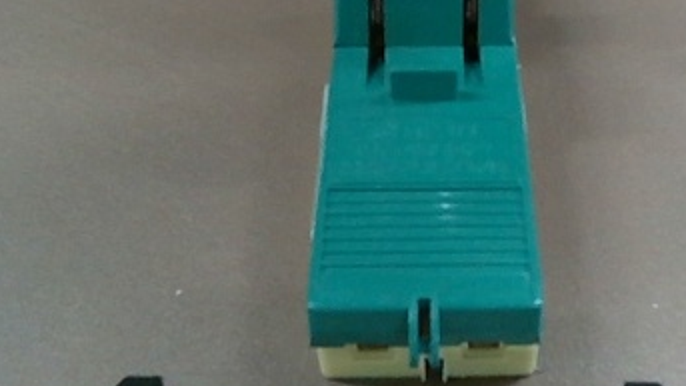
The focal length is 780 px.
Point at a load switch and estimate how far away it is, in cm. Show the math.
Location: (427, 187)
Opposite edges: (323, 107), (525, 107)
Apparent size = 525 - 323 = 202 px
Real size ≈ 4.4 cm
Distance = focal length × real size / apparent size = 780 × 4.4 / 202 = 17.0 cm
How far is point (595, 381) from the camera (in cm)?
16.0
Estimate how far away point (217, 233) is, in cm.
18.4
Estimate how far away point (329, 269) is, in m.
0.145
